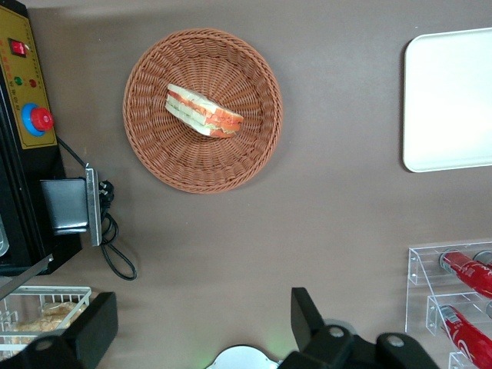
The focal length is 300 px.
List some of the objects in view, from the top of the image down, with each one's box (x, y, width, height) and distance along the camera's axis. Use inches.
1. brown wicker basket: [123, 28, 159, 165], 22.5 in
2. white rectangular tray: [403, 28, 89, 144], 23.7 in
3. packaged bread: [165, 84, 79, 54], 18.9 in
4. clear acrylic can rack: [405, 242, 87, 127], 26.8 in
5. red soda can: [439, 250, 53, 48], 22.8 in
6. white wire basket: [0, 286, 91, 75], 27.3 in
7. packaged bread: [12, 301, 74, 43], 26.0 in
8. red soda can: [440, 305, 52, 64], 20.8 in

